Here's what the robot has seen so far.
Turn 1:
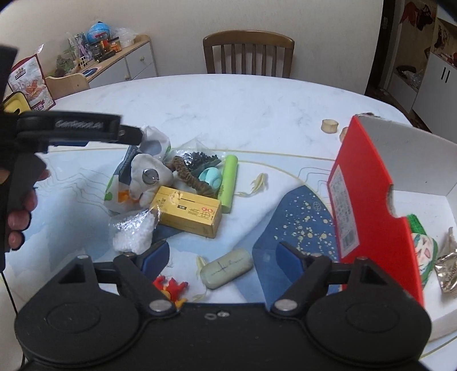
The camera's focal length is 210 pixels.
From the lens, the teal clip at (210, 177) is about 241 millimetres away.
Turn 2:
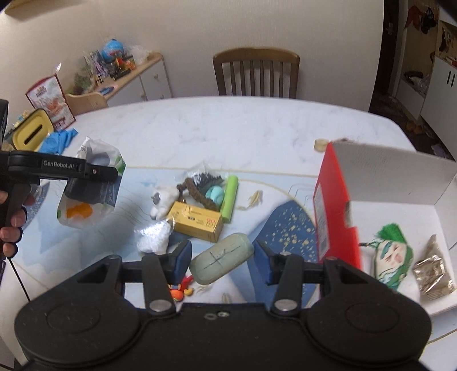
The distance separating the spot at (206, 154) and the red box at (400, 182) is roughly 355 millimetres.
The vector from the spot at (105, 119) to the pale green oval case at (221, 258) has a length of 681 millimetres.
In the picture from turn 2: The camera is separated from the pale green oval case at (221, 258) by 131 millimetres.
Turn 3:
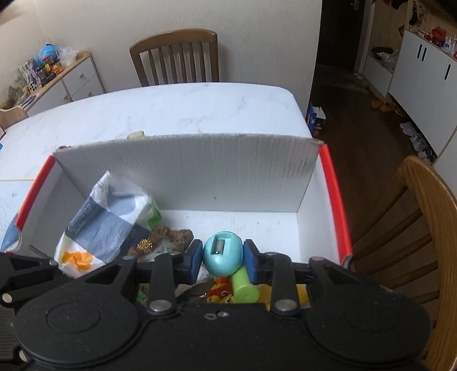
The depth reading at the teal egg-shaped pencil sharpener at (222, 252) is 123 millimetres.
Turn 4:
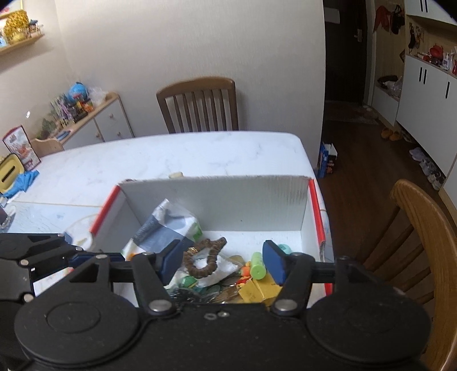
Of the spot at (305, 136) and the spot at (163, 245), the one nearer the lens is the spot at (163, 245).
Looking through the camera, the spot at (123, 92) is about 1164 millimetres away.
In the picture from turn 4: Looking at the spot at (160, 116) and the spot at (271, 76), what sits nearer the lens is the spot at (271, 76).
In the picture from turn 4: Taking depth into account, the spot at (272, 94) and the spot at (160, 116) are 721 millimetres apart.
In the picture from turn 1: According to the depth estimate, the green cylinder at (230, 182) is 250 millimetres from the camera.
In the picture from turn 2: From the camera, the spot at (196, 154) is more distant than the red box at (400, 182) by 160 millimetres.
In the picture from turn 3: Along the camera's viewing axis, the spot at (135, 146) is 175 millimetres out.
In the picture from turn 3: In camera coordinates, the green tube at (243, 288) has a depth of 108 millimetres.
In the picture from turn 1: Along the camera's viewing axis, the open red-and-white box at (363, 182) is 162 millimetres out.
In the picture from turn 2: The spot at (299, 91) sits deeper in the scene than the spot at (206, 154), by 694 millimetres.
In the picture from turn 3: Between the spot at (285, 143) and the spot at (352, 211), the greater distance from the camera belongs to the spot at (352, 211).
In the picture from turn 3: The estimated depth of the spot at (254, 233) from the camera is 228 millimetres.
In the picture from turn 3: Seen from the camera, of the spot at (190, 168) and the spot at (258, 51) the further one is the spot at (258, 51).
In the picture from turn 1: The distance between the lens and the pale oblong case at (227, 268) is 188 millimetres.
